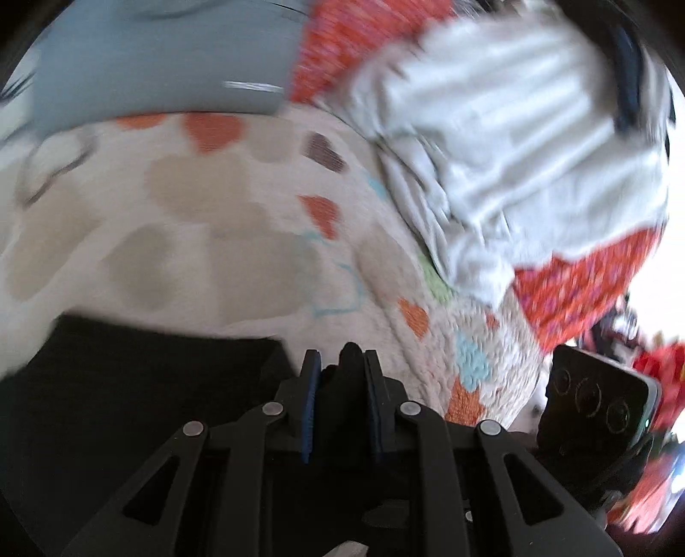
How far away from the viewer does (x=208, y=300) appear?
0.186 meters

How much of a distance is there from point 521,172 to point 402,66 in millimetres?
282

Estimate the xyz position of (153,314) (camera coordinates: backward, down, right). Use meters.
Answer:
(-0.154, 0.018, -0.135)

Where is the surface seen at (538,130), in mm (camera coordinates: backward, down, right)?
(-316, -290, 362)

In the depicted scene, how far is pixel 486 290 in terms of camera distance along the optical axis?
37.8 centimetres

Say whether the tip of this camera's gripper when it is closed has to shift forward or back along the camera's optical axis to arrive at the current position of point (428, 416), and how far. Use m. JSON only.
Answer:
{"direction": "back", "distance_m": 0.060}

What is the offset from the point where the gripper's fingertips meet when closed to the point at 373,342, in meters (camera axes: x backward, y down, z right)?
(-0.136, 0.021, 0.033)

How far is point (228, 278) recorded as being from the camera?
0.670ft

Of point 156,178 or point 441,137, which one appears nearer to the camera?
point 156,178

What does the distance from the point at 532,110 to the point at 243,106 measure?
489mm

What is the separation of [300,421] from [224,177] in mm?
250

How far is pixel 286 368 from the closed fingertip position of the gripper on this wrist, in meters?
0.082

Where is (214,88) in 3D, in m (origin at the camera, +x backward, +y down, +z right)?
(-0.229, -0.250, -0.159)

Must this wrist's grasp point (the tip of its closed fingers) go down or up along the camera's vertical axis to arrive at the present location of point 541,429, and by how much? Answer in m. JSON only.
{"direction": "down", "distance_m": 0.071}

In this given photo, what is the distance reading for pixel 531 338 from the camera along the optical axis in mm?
453

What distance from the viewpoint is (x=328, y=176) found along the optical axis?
0.332m

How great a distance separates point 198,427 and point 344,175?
1.176 feet

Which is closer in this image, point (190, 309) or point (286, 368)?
point (190, 309)

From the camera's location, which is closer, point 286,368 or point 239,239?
point 286,368

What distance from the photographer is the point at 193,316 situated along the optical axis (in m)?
0.174

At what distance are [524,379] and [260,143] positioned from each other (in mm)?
594

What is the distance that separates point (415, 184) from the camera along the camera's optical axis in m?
0.391

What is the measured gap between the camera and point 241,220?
23.2cm

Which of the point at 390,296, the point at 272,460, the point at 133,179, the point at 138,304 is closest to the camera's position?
the point at 272,460

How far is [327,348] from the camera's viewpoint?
0.230 meters

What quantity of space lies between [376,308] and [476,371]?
0.633ft

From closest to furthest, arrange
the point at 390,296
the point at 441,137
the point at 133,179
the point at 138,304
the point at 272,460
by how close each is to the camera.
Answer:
the point at 272,460 → the point at 138,304 → the point at 133,179 → the point at 390,296 → the point at 441,137
